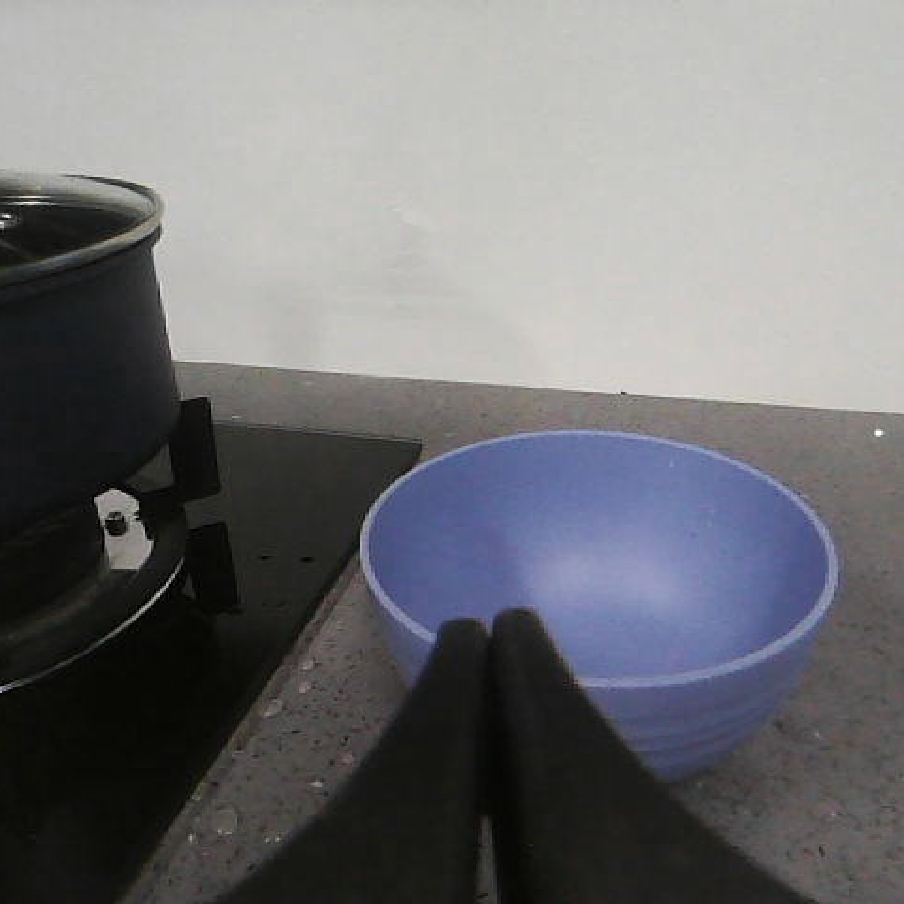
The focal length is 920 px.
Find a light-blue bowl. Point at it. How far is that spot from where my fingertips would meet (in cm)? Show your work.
Where the fingertips would meet: at (500, 682), depth ≈ 11.7 cm
Light-blue bowl: at (601, 586), depth ≈ 35.7 cm
Forward = object depth - fingertip depth = 35.7 - 11.7 = 24.0 cm
Right of the fingertips ≈ 4.1 cm
Down from the fingertips ≈ 2.8 cm
Total distance = √(forward² + right² + down²) = √(24.0² + 4.1² + 2.8²) = 24.5 cm
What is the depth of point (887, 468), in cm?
48.7
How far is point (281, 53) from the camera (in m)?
0.561
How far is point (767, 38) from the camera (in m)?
0.505
